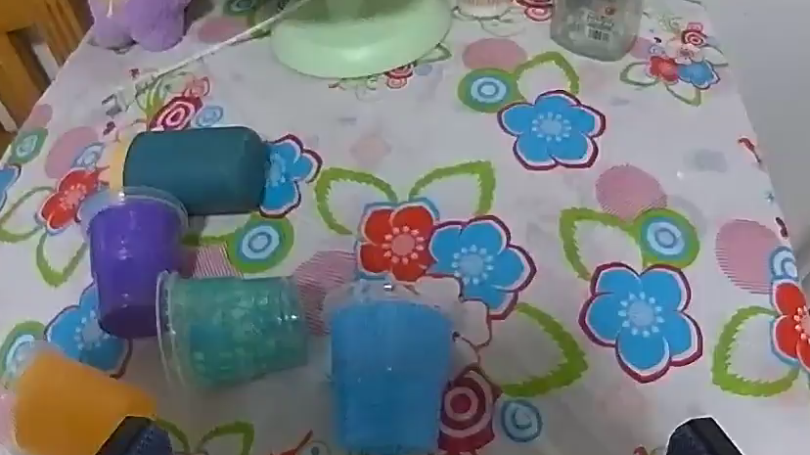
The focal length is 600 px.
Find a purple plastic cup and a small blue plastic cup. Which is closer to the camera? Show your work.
Purple plastic cup: at (137, 234), depth ≈ 34.8 cm
Small blue plastic cup: at (392, 341), depth ≈ 29.5 cm
Depths: 29.5 < 34.8
Answer: small blue plastic cup
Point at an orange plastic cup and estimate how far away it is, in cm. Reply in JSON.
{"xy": [71, 406], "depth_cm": 28.7}
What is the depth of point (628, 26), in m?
0.48
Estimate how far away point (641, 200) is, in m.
0.41
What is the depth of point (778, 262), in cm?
37.4
